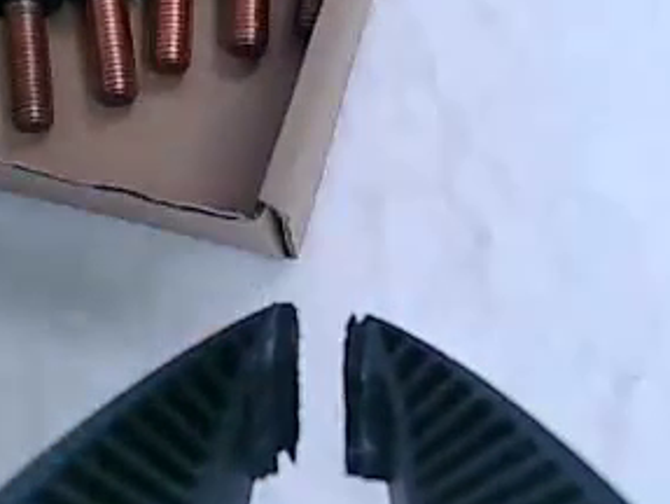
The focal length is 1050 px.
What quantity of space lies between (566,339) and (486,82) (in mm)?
63

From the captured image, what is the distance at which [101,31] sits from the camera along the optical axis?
0.250 metres

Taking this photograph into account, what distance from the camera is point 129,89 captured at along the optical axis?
0.821 ft

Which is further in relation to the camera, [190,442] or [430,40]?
[430,40]

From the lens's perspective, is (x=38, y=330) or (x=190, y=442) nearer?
(x=190, y=442)

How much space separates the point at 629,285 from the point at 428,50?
0.240ft

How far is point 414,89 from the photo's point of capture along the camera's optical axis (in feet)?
0.821

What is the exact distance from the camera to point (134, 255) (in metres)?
0.247

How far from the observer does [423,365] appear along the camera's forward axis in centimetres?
12.3

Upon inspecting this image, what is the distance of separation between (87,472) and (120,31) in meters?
0.166

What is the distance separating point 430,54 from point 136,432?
0.162 meters

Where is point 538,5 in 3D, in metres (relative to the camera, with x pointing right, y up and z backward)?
(0.050, 0.060, -0.252)

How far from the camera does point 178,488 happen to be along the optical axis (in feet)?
0.341

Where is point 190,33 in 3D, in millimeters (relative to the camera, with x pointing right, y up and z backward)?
(-35, 53, -254)

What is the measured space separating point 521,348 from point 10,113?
5.32 inches

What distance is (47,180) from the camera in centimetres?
22.7

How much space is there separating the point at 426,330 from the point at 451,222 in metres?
0.026

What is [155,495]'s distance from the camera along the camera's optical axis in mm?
103

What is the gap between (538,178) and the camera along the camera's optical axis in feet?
0.796

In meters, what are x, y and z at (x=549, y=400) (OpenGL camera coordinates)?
(0.047, -0.033, -0.233)
